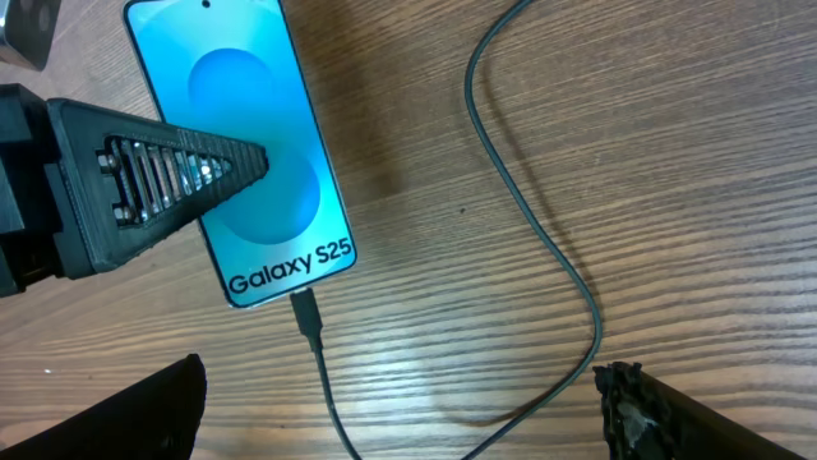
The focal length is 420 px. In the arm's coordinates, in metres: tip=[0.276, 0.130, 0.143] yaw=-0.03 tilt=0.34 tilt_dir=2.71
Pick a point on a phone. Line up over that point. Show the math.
Phone: pixel (213, 46)
Where the gripper would land: (489, 215)
Gap right in the picture: about -0.119 m
Gap up in the picture: about 0.085 m
Picture right, in the arm's axes = (cos(yaw), sin(yaw)) = (cos(-0.03), sin(-0.03)) = (1.000, -0.030)
Picture up, in the arm's axes = (-sin(yaw), cos(yaw)) = (0.030, 1.000)
Move = gap right * picture right + gap up * picture up = -0.119 * (1.000, -0.030) + 0.085 * (0.030, 1.000) = (-0.116, 0.089) m
New position = tip + move = (0.276, 0.130) + (-0.116, 0.089) = (0.160, 0.219) m
Distance to move = sqrt((-0.116)^2 + 0.089^2) = 0.146 m
Lined up before the move (within 0.02 m)? 0.146 >= 0.02, so no
